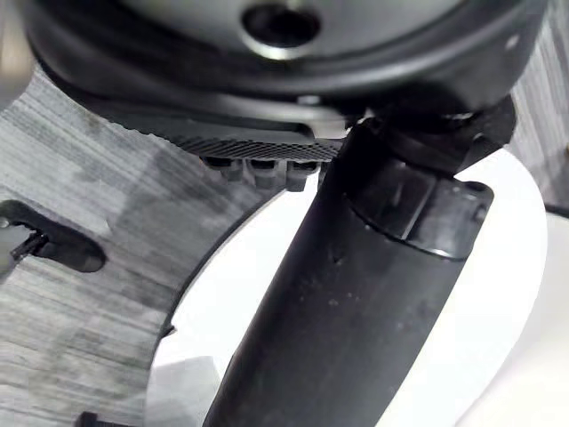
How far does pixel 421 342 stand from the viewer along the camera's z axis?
57 millimetres

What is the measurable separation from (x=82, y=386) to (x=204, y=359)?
61.6 cm

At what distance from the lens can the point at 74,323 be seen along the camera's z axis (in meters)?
0.621

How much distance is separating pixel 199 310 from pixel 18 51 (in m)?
0.254

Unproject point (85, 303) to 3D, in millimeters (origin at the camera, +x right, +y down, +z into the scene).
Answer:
(-480, 172, 614)

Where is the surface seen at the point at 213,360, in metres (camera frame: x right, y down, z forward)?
(-0.100, 0.164, 0.332)

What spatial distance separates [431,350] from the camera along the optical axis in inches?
21.49

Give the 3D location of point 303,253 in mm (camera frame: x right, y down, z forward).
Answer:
(2, 6, 67)

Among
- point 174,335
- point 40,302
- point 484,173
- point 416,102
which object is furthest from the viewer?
point 40,302

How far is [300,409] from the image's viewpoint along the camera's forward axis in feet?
0.209

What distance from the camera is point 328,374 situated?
5.9 cm

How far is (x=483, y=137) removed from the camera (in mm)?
57

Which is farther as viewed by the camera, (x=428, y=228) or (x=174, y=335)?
(x=174, y=335)

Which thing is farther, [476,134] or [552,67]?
[552,67]

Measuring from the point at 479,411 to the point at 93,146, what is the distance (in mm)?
1092

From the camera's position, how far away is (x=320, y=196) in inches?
2.75

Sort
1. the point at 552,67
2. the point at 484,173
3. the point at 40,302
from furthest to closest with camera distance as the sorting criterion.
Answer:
the point at 552,67 > the point at 40,302 > the point at 484,173

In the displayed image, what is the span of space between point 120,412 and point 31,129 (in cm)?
75.2

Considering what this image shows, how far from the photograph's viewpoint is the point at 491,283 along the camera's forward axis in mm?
518

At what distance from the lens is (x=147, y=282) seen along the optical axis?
645mm

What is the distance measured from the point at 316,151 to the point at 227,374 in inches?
2.84

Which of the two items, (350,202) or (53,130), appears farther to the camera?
(53,130)
